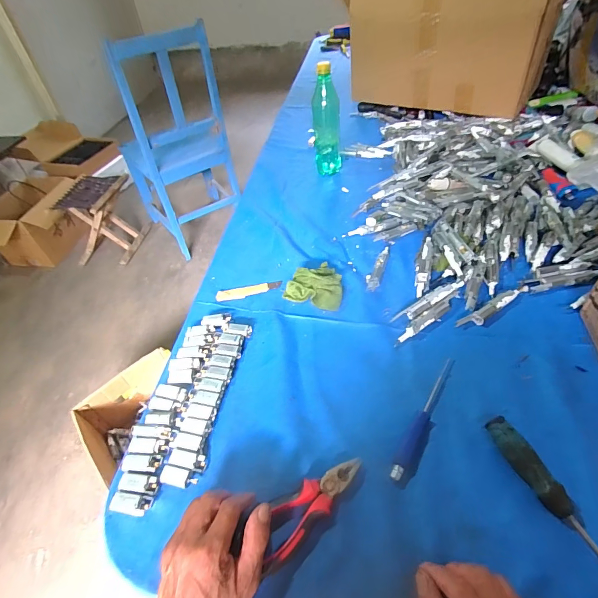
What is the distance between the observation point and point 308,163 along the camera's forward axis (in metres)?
0.938

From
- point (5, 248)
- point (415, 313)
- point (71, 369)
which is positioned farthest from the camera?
point (5, 248)

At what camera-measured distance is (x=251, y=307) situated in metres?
0.624

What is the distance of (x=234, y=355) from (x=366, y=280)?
10.06 inches

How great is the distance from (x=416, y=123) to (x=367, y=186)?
26.4 cm

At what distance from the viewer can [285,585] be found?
370 mm

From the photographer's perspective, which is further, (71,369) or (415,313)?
(71,369)

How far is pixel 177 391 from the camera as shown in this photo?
0.511m

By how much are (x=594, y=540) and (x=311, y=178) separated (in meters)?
0.801

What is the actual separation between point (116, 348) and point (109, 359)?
53mm

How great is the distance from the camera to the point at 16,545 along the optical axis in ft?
3.243

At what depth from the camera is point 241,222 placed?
2.577 ft

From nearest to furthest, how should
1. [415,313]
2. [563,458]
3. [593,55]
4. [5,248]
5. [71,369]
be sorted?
[563,458] → [415,313] → [593,55] → [71,369] → [5,248]

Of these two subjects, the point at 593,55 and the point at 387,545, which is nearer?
the point at 387,545

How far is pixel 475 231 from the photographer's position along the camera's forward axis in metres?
0.663

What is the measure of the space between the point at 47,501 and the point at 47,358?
55.4 cm

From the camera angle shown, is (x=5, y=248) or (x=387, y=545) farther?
(x=5, y=248)

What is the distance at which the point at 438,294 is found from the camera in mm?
570

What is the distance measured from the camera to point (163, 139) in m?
1.373

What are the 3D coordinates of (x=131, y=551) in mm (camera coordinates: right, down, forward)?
(-181, 272, 396)

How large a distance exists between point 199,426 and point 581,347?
0.530 m

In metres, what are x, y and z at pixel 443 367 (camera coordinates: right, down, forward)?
(0.199, 0.094, 0.500)

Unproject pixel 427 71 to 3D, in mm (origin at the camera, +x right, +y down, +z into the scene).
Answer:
(338, -595, 944)
